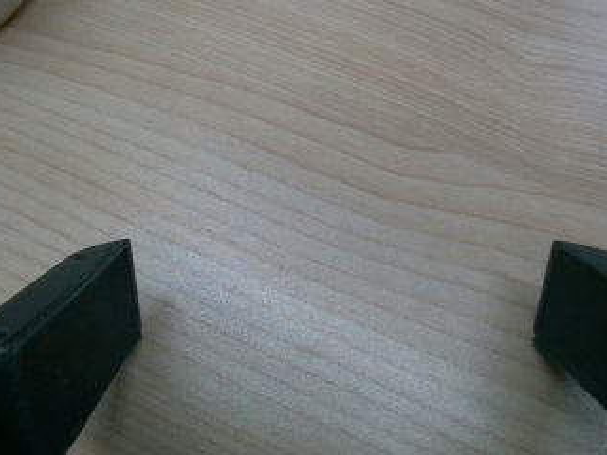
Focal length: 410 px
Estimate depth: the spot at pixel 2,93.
133 mm.
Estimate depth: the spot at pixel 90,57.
140 mm.
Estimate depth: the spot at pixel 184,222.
114 mm.
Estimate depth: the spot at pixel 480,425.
93 mm.
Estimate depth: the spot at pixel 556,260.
80 mm.
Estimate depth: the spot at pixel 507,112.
130 mm.
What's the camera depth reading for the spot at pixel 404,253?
110 mm.
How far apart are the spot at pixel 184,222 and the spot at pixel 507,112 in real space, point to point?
105 mm.
